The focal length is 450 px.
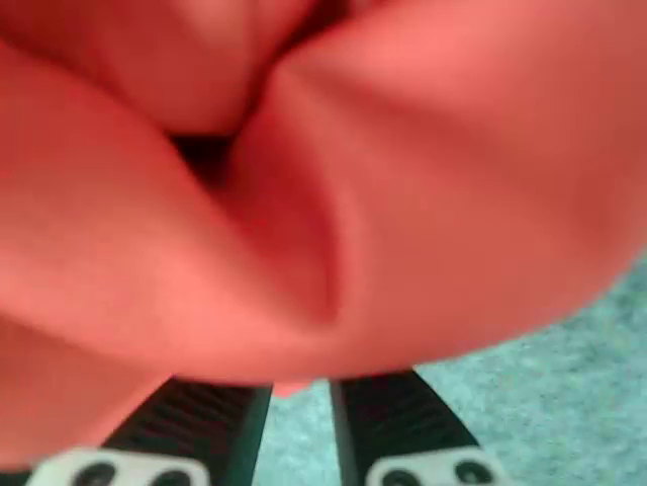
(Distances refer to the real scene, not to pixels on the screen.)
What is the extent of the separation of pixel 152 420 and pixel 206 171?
0.168 feet

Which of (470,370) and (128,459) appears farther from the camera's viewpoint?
(470,370)

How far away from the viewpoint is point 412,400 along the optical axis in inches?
3.71

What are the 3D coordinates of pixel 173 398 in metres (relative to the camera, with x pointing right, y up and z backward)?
(-0.033, -0.031, -0.093)

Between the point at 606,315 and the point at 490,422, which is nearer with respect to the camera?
the point at 606,315

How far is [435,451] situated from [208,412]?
1.73 inches

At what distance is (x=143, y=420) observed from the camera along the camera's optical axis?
0.281 ft

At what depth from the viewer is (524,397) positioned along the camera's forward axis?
0.149 meters

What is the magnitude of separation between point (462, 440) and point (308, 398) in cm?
8.7

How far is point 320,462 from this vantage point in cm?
19.3

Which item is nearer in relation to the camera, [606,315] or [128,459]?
[128,459]

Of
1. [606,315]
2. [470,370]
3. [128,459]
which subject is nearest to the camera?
[128,459]

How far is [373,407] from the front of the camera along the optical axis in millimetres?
93

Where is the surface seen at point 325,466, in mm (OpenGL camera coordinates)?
(-4, -95, -195)

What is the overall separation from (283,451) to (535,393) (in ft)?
0.338

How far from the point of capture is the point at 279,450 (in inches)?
7.46

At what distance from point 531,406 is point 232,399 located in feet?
0.345

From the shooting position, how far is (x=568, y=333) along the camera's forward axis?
127mm

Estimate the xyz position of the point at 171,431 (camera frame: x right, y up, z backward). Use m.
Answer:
(-0.030, -0.034, -0.084)

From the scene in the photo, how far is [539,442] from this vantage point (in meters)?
0.166

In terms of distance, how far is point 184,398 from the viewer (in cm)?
9.3

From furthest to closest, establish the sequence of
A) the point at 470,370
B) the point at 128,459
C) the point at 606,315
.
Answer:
the point at 470,370 → the point at 606,315 → the point at 128,459
